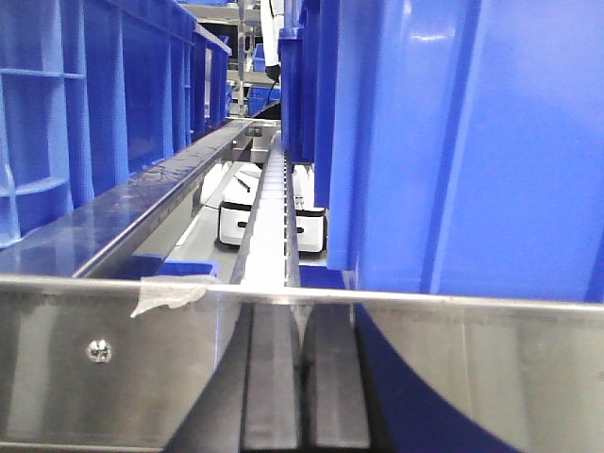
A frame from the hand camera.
* **camera depth of the rail @ [453, 369]:** 19.5 centimetres
* **the tape scrap @ [171, 295] z distance from camera:** 17.3 centimetres
* **deeper of the point at [394, 361] and the blue bin @ [472, 142]:** the blue bin @ [472, 142]
